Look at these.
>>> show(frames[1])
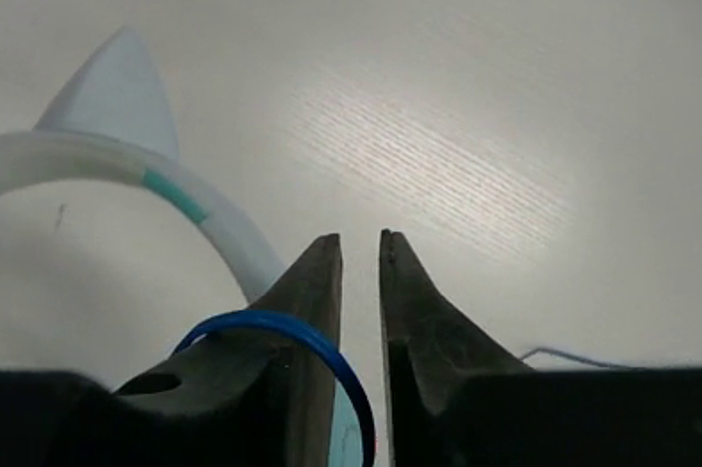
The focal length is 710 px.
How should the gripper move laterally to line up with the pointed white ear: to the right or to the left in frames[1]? left
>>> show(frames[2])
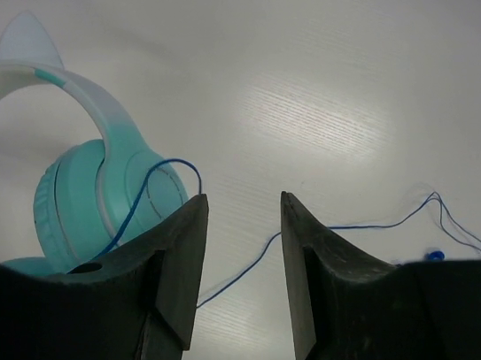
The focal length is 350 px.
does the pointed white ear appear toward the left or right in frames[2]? left
